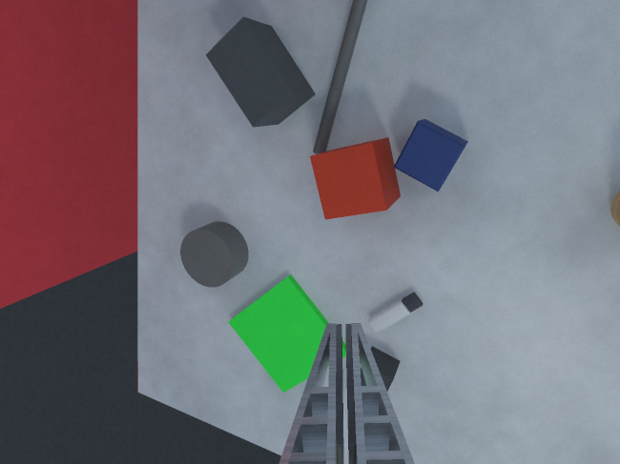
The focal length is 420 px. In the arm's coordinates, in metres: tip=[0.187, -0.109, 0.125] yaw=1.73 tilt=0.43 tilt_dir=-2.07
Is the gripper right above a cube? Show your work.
Cube: pixel (430, 153)
Where the gripper would land: (435, 193)
Error right in the image ≈ -0.001 m
Error up in the image ≈ 0.034 m
Image right, in the arm's axes = (cos(yaw), sin(yaw)) = (cos(1.73), sin(1.73)) = (-0.159, 0.987)
Image up, in the arm's axes = (-sin(yaw), cos(yaw)) = (-0.987, -0.159)
Move = error right × image right + error up × image up = -0.001 × (-0.159, 0.987) + 0.034 × (-0.987, -0.159) = (-0.033, -0.006) m
New position = tip + move = (0.187, -0.109) + (-0.033, -0.006) = (0.154, -0.115) m
Length of the move = √((-0.033)² + (-0.006)²) = 0.034 m
Lined up (within 0.02 m)? 0.034 ≥ 0.02, so no
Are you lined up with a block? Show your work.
Block: pixel (356, 179)
Where the gripper would land: (435, 193)
Error right in the image ≈ -0.048 m
Error up in the image ≈ 0.017 m
Image right, in the arm's axes = (cos(yaw), sin(yaw)) = (cos(1.73), sin(1.73)) = (-0.159, 0.987)
Image up, in the arm's axes = (-sin(yaw), cos(yaw)) = (-0.987, -0.159)
Move = error right × image right + error up × image up = -0.048 × (-0.159, 0.987) + 0.017 × (-0.987, -0.159) = (-0.009, -0.050) m
New position = tip + move = (0.187, -0.109) + (-0.009, -0.050) = (0.178, -0.159) m
Length of the move = √((-0.009)² + (-0.050)²) = 0.051 m
Lined up (within 0.02 m)? 0.051 ≥ 0.02, so no
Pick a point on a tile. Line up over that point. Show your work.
Tile: pixel (283, 332)
Where the gripper would land: (435, 193)
Error right in the image ≈ -0.131 m
Error up in the image ≈ -0.136 m
Image right, in the arm's axes = (cos(yaw), sin(yaw)) = (cos(1.73), sin(1.73)) = (-0.159, 0.987)
Image up, in the arm's axes = (-sin(yaw), cos(yaw)) = (-0.987, -0.159)
Move = error right × image right + error up × image up = -0.131 × (-0.159, 0.987) + (-0.136) × (-0.987, -0.159) = (0.155, -0.108) m
New position = tip + move = (0.187, -0.109) + (0.155, -0.108) = (0.342, -0.217) m
Length of the move = √(0.155² + (-0.108)²) = 0.189 m
Lined up before moving (within 0.02 m)? 0.189 ≥ 0.02, so no
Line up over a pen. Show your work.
Pen: pixel (344, 55)
Where the gripper would land: (435, 193)
Error right in the image ≈ -0.066 m
Error up in the image ≈ 0.099 m
Image right, in the arm's axes = (cos(yaw), sin(yaw)) = (cos(1.73), sin(1.73)) = (-0.159, 0.987)
Image up, in the arm's axes = (-sin(yaw), cos(yaw)) = (-0.987, -0.159)
Move = error right × image right + error up × image up = -0.066 × (-0.159, 0.987) + 0.099 × (-0.987, -0.159) = (-0.087, -0.081) m
New position = tip + move = (0.187, -0.109) + (-0.087, -0.081) = (0.100, -0.190) m
Length of the move = √((-0.087)² + (-0.081)²) = 0.119 m
Lined up before moving (within 0.02 m)? 0.119 ≥ 0.02, so no
